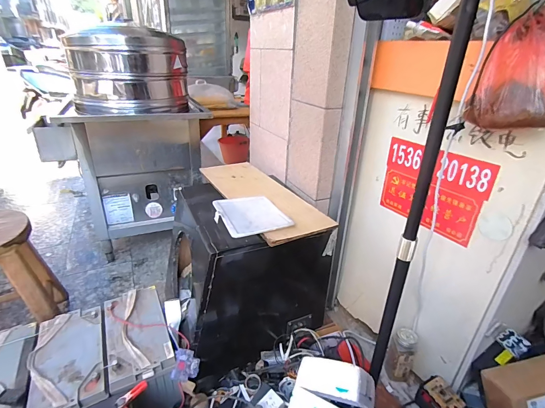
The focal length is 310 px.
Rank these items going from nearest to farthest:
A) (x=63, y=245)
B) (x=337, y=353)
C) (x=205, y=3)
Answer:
(x=337, y=353), (x=63, y=245), (x=205, y=3)

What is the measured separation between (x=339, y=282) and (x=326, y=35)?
0.854 m

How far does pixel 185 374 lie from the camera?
0.827 meters

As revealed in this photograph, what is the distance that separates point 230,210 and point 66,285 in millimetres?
950

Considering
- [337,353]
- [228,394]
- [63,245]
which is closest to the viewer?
[228,394]

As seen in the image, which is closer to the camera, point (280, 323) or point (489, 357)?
point (489, 357)

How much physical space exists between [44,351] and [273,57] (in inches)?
45.59

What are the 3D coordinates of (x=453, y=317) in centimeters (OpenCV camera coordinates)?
(50.9, 31.9, 85.9)

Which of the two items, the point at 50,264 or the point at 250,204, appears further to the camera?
the point at 50,264

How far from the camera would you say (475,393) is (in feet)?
2.834

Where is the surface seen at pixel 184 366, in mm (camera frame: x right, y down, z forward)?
(-240, 444, 839)

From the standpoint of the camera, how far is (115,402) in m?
0.728

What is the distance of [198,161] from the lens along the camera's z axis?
150.9 cm

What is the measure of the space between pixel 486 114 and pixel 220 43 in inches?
94.68

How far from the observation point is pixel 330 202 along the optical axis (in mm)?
1050

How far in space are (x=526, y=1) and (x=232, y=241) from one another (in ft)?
2.818

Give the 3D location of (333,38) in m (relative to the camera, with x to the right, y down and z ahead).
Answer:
(0.164, -0.442, 0.819)

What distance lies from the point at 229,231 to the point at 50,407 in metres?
0.577

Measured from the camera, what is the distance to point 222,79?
243.0cm

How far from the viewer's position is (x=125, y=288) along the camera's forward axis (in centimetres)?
135.4

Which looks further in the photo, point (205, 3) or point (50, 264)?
point (205, 3)

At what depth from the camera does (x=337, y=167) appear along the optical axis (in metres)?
0.997

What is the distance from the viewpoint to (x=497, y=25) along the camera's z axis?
2.029ft
